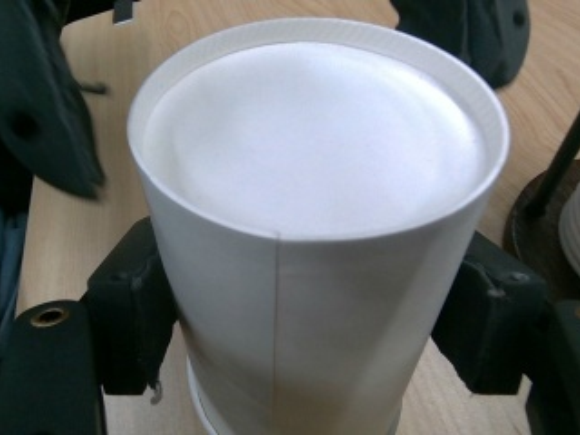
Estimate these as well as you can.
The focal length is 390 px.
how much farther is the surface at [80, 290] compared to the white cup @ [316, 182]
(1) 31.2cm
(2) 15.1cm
(2) 15.1cm

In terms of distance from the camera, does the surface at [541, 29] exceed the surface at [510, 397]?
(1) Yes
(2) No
(1) Yes

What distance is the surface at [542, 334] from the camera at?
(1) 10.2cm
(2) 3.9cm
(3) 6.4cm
(3) 6.4cm

